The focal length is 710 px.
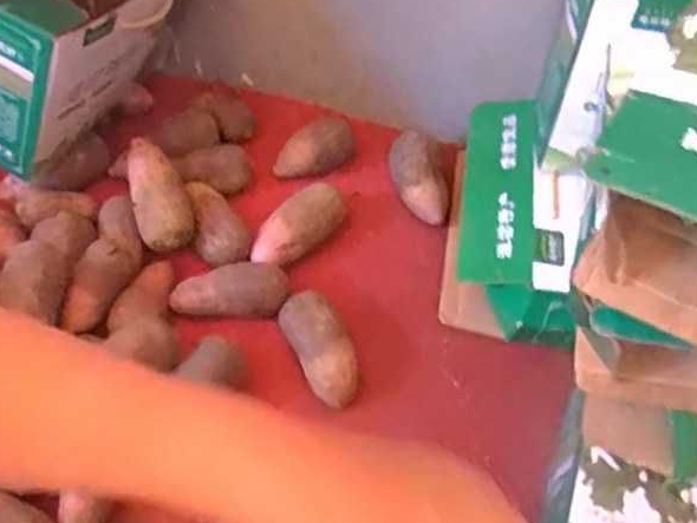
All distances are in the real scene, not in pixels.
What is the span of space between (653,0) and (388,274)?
1.510 feet

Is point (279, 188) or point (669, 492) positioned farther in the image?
point (279, 188)

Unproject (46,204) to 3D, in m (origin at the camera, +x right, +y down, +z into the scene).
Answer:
(-0.410, -0.077, 0.937)

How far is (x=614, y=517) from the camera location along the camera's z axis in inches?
27.68

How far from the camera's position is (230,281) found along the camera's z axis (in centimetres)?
91.6

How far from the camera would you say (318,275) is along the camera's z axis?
0.966 m

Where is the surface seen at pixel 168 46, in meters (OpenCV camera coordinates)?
(-0.285, -0.340, 1.092)

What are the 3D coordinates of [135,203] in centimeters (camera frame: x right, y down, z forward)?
(-27.7, -7.5, 90.3)

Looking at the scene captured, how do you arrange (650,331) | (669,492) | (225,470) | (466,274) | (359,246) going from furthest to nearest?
(359,246) → (466,274) → (669,492) → (650,331) → (225,470)

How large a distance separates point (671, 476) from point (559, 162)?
40.5 centimetres

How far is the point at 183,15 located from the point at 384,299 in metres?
0.545

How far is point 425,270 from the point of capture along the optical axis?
1000mm

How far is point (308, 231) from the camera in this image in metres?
0.970

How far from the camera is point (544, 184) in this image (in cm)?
94.6

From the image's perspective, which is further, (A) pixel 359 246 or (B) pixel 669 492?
(A) pixel 359 246

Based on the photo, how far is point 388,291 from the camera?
3.199 ft

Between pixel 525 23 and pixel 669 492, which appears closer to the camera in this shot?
pixel 669 492

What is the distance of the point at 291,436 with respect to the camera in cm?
25.6

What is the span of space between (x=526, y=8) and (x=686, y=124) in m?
0.592

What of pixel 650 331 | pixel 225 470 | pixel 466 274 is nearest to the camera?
pixel 225 470

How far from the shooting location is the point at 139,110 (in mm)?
1058

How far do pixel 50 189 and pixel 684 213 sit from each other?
0.811m

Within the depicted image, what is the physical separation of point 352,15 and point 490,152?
274 mm
